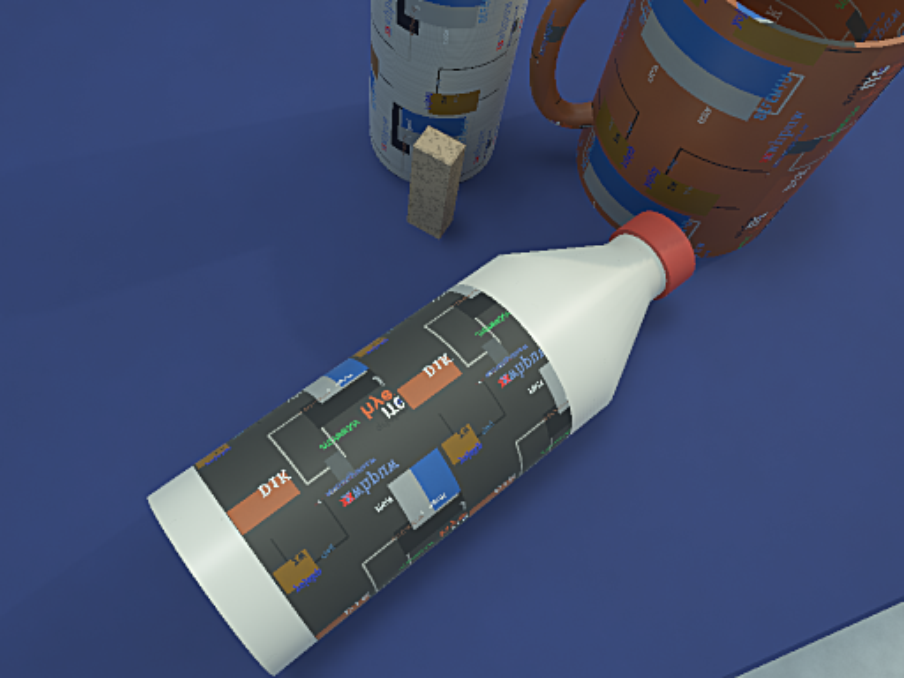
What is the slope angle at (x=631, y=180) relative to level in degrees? 90
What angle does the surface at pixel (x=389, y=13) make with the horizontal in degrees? 90
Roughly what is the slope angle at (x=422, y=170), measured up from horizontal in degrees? 90
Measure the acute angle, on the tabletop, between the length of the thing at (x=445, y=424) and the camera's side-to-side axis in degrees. 39
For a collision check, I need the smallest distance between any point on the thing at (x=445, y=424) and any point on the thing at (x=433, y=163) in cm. 3
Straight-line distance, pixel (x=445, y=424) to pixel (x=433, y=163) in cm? 10
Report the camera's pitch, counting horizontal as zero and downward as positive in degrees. 66
